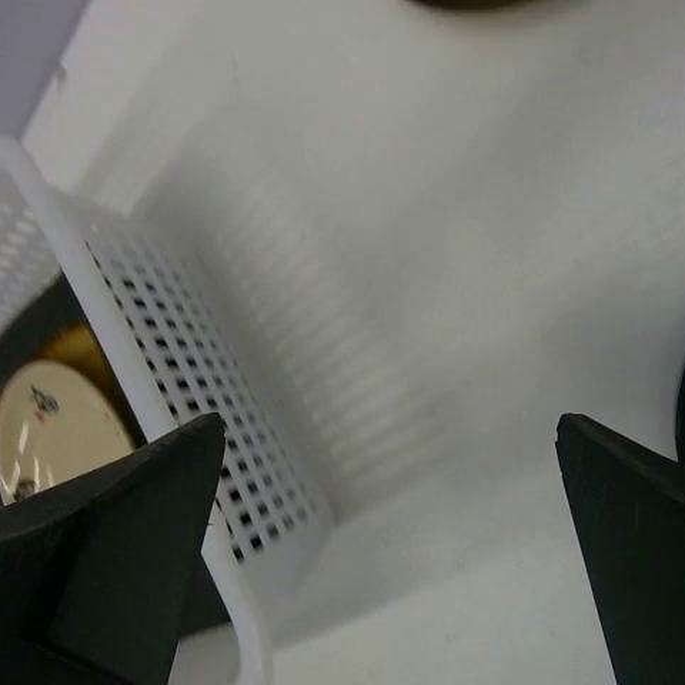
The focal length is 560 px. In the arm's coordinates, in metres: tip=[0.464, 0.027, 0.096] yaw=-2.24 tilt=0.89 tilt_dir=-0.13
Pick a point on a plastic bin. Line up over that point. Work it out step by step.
Plastic bin: at (7, 231)
Going straight down, the gripper lands at: (525, 376)
Gap right in the picture ≈ -0.243 m
Gap up in the picture ≈ 0.069 m
Picture right, in the arm's axes = (cos(yaw), sin(yaw)) = (cos(-2.24), sin(-2.24)) = (-0.620, -0.784)
Picture up, in the arm's axes = (-sin(yaw), cos(yaw)) = (0.784, -0.620)
Move = gap right × picture right + gap up × picture up = -0.243 × (-0.620, -0.784) + 0.069 × (0.784, -0.620) = (0.205, 0.148) m
New position = tip + move = (0.464, 0.027) + (0.205, 0.148) = (0.669, 0.175) m
Length of the move = √(0.205² + 0.148²) = 0.253 m
Lined up before moving (within 0.02 m)? 0.253 ≥ 0.02, so no
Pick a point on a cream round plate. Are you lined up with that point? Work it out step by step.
Cream round plate: at (59, 428)
Going straight down, the gripper lands at: (525, 376)
Gap right in the picture ≈ -0.265 m
Gap up in the picture ≈ -0.044 m
Picture right, in the arm's axes = (cos(yaw), sin(yaw)) = (cos(-2.24), sin(-2.24)) = (-0.620, -0.784)
Picture up, in the arm's axes = (-sin(yaw), cos(yaw)) = (0.784, -0.620)
Move = gap right × picture right + gap up × picture up = -0.265 × (-0.620, -0.784) + (-0.044) × (0.784, -0.620) = (0.130, 0.235) m
New position = tip + move = (0.464, 0.027) + (0.130, 0.235) = (0.594, 0.262) m
Length of the move = √(0.130² + 0.235²) = 0.269 m
Lined up (within 0.02 m)? 0.269 ≥ 0.02, so no
